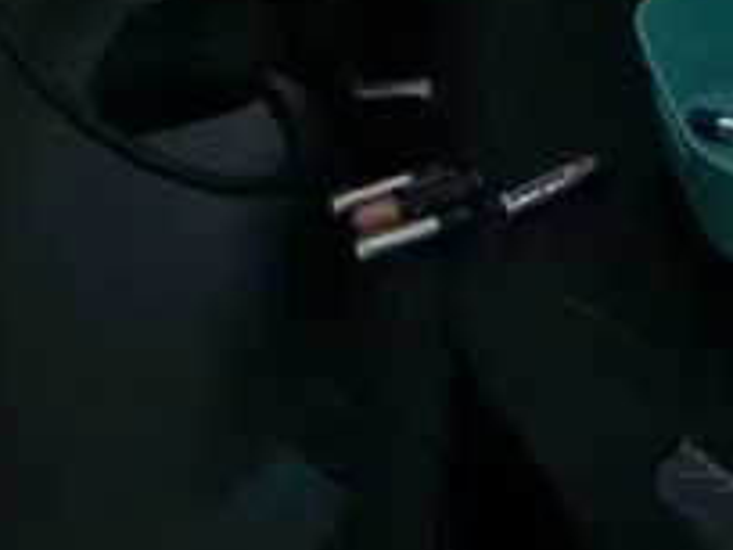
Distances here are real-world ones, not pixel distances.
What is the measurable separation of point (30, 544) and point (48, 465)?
0.094 feet

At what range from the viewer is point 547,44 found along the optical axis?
492 millimetres

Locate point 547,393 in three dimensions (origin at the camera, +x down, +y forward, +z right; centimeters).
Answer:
(0.8, 8.6, 1.3)

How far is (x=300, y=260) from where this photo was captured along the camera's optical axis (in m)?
0.443

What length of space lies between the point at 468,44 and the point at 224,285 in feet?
0.501

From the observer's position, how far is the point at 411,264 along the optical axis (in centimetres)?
43.3

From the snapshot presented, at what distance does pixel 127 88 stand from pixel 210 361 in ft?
0.349

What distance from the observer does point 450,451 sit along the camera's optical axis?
0.259 ft

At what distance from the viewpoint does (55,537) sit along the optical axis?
1.272 feet

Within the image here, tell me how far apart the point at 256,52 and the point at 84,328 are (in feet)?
0.444

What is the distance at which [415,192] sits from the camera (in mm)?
449

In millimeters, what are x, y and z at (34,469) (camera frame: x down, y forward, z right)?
(65, 405, -114)

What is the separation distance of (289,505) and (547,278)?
357 millimetres

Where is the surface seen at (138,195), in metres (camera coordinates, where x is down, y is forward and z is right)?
(-0.033, 0.476, -0.093)

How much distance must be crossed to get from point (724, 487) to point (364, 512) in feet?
0.071

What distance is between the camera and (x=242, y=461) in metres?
0.395

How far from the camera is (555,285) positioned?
41.8 centimetres

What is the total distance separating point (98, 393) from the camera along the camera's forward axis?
0.420 metres
